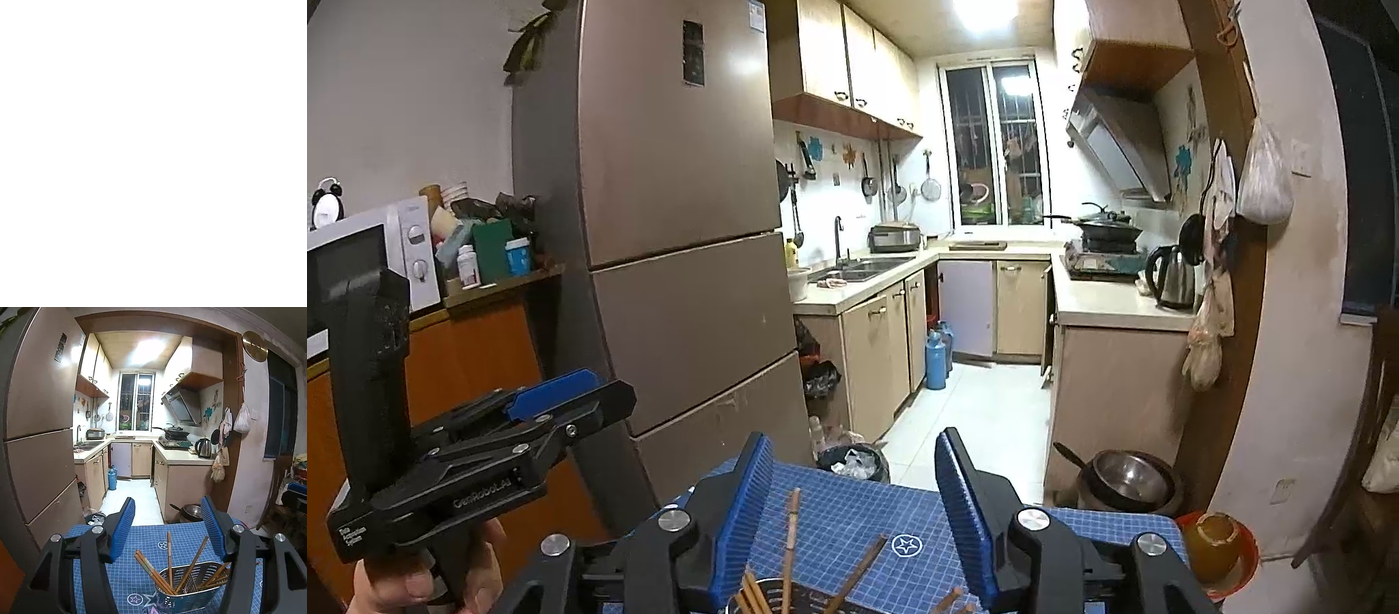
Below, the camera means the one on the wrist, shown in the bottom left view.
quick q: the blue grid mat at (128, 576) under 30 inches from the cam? Yes
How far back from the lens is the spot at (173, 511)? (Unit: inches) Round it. 63 inches
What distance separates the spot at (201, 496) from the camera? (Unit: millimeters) 1574 millimeters
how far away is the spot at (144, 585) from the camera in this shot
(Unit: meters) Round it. 0.31 meters
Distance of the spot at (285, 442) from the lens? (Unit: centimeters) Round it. 135 centimeters
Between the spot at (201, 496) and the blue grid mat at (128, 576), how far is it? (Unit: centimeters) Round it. 138 centimeters
